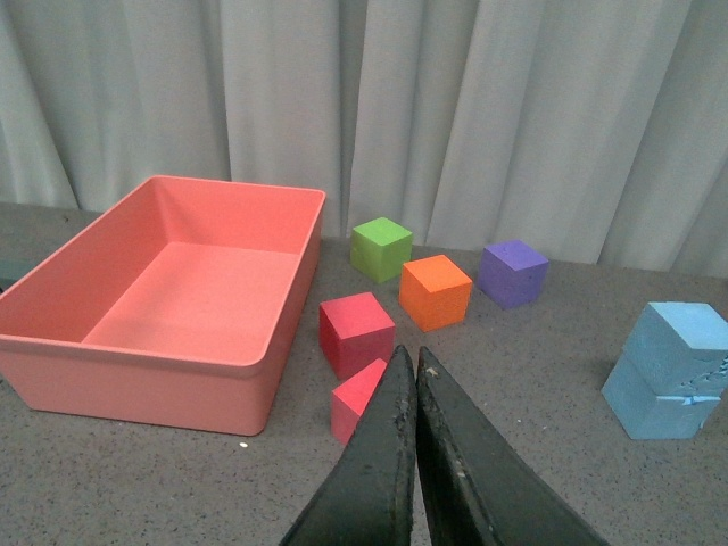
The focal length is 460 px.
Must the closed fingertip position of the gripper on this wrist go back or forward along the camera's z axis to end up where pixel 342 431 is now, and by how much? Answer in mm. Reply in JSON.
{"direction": "forward", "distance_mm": 289}

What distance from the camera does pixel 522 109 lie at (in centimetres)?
59.2

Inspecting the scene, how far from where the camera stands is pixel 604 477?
39.3 centimetres

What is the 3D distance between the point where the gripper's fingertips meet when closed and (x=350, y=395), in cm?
28.5

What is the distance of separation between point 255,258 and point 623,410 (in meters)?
0.482

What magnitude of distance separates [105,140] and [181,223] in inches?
7.84

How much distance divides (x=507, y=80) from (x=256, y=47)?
0.320m

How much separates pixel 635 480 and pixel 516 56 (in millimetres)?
466

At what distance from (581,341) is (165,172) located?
0.622 meters

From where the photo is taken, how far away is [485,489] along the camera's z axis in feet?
0.202

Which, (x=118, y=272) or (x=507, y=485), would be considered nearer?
(x=507, y=485)

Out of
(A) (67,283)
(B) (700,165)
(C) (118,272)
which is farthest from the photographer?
(B) (700,165)

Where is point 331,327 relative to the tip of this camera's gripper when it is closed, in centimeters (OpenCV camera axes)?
(-4.0, 2.5, 34.7)

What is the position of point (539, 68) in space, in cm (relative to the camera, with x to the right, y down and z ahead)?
(22.0, -26.3, 56.2)

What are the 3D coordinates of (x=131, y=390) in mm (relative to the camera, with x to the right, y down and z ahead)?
(-192, 92, 373)

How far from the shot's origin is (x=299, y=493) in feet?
1.195

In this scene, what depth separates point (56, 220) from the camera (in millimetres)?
725

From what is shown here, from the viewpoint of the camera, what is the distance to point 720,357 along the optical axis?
367mm

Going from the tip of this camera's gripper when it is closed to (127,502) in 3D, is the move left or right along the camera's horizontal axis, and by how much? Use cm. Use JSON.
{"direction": "left", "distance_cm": 19.2}

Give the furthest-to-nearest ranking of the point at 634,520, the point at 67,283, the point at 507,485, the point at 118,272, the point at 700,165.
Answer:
1. the point at 700,165
2. the point at 118,272
3. the point at 67,283
4. the point at 634,520
5. the point at 507,485

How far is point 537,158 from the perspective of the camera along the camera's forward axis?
62.3 cm

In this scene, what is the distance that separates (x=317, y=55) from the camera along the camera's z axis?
572 mm

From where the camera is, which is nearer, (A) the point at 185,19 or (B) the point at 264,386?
(B) the point at 264,386

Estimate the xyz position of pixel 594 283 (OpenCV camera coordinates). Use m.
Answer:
(0.334, 0.006, 0.653)

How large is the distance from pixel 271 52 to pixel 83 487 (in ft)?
1.711

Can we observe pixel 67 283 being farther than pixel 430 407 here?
Yes

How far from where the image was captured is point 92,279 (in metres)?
0.498
